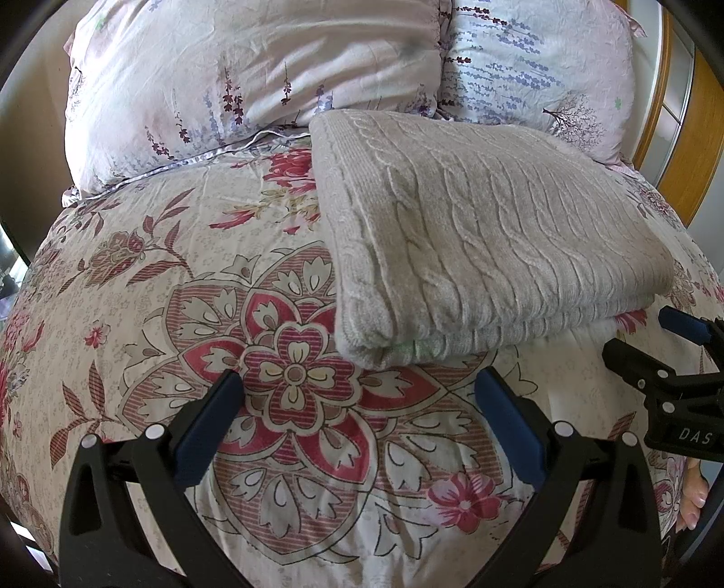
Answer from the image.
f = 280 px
how far away is the spot at (442, 206) from the spot at (264, 293)
I need it in metres. Round it. -> The spot at (264, 293) and the spot at (442, 206) are 0.10 m apart.
distance from camera to the spot at (431, 263) in metres? Round it. -> In camera coordinates, the spot at (431, 263) has a depth of 0.10 m.
Work out how far the spot at (264, 293) is from the camera's viewpoint. I need it in metres. Round it. -> From the viewpoint of this photo, the spot at (264, 293) is 0.14 m away.
Compute the depth of the spot at (478, 168) in camera coordinates. I need it in metres. Round it. -> Relative to the camera, the spot at (478, 168) sits at a depth of 0.12 m.
Report the depth value at the spot at (268, 322). I need it in metres. Round it. -> The spot at (268, 322) sits 0.13 m from the camera.
